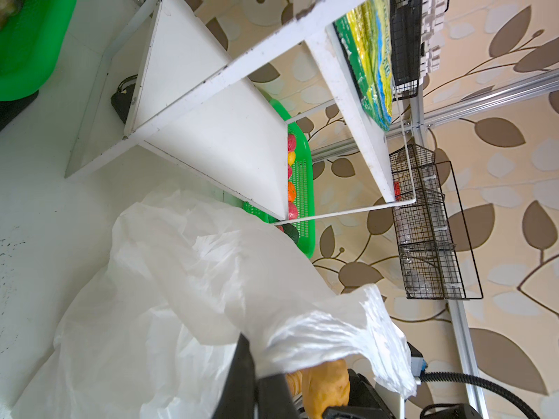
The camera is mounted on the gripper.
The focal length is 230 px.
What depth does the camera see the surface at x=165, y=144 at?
It's roughly 22.4 centimetres from the lens.

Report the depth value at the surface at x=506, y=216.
I'd estimate 65.6 centimetres.

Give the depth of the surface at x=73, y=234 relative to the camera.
27.0 centimetres from the camera.

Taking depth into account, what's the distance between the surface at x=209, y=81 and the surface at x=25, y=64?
About 19.6 centimetres, straight-line.

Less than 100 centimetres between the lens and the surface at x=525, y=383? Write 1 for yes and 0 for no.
1

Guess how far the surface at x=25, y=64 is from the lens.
Maybe 18.9 centimetres.

